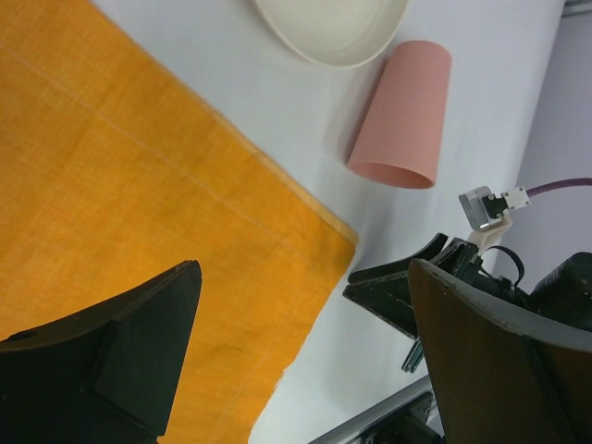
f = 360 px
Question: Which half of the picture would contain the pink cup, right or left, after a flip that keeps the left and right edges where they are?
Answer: right

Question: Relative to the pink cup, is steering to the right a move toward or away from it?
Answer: toward

